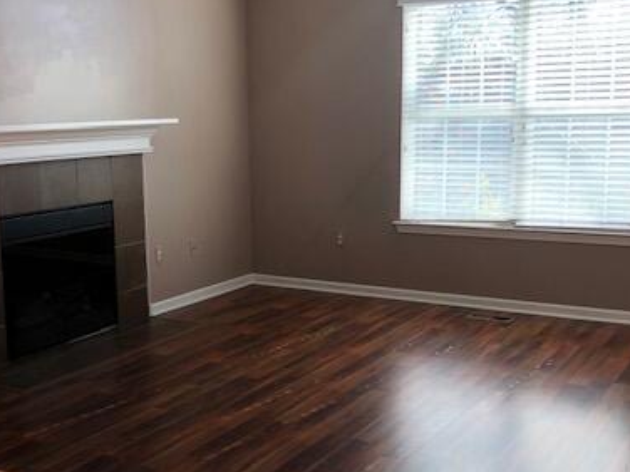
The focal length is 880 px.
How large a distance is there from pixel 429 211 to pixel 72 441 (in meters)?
3.30

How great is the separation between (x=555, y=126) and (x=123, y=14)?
2.79m

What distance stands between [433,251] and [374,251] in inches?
17.4

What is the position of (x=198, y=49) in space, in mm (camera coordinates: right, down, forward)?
(-816, -1304, 6170)

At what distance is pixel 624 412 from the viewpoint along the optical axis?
4027mm

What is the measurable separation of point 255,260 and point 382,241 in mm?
1115

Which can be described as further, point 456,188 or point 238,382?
point 456,188

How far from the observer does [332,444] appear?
11.9 feet

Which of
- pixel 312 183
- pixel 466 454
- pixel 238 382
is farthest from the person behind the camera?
pixel 312 183

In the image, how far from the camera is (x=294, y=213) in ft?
21.9

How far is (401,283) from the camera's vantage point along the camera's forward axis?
20.8 ft

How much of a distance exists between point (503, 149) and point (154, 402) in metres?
2.97

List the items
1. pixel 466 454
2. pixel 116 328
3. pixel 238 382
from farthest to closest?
pixel 116 328
pixel 238 382
pixel 466 454

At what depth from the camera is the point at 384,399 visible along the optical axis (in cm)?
418

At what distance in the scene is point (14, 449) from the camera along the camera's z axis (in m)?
3.56

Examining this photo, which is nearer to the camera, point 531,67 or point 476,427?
point 476,427

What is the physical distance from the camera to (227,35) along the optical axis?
6451 millimetres

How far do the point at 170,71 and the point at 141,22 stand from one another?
16.2 inches

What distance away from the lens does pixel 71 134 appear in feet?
16.1

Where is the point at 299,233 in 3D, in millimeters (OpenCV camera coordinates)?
(-123, -18, 6693)

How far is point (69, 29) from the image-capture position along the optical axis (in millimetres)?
5078

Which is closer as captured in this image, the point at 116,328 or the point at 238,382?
the point at 238,382

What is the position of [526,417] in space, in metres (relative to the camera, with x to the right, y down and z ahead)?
(0.93, 0.80, 3.96)
